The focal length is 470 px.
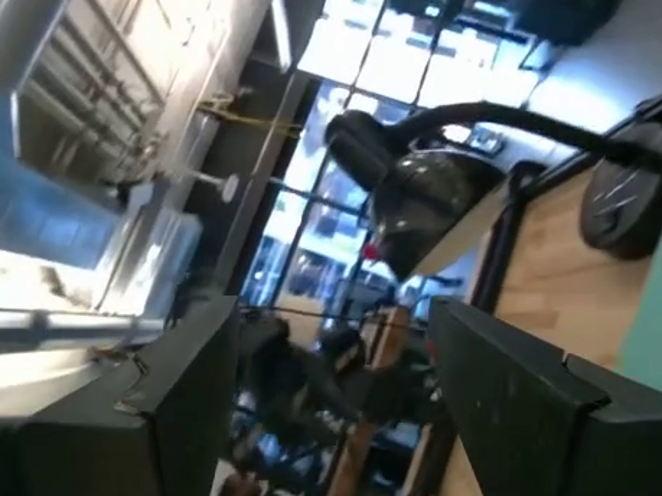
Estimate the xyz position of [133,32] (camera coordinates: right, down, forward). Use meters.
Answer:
(-1.365, -1.490, 3.123)

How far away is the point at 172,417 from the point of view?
61 millimetres

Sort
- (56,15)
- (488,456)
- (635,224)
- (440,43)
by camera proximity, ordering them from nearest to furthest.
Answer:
(488,456) < (635,224) < (56,15) < (440,43)

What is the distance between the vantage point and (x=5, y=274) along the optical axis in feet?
8.60

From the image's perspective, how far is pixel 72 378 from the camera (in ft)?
12.53

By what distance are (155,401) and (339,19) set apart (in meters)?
5.54

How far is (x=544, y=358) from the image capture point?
7.8 centimetres

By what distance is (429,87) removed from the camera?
15.563 ft

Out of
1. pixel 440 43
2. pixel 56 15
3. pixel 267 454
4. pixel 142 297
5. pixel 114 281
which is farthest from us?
pixel 440 43

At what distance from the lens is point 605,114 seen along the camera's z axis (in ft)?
8.72

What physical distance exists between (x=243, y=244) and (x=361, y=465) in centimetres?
323.8

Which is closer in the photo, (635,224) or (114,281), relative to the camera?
(635,224)

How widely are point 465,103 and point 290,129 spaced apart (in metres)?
4.55

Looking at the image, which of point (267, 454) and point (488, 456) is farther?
point (267, 454)

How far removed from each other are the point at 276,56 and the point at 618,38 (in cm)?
322.3

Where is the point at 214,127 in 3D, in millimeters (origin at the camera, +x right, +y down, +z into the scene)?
(-1229, -1264, 4843)

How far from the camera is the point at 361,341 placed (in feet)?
1.73

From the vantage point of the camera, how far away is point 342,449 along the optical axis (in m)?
1.75

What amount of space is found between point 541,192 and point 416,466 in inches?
19.22

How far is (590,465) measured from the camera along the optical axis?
6.3 cm

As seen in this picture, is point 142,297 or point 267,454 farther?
point 142,297

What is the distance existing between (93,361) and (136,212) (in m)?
1.55

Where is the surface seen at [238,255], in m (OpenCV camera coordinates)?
(-0.925, 0.077, 4.645)
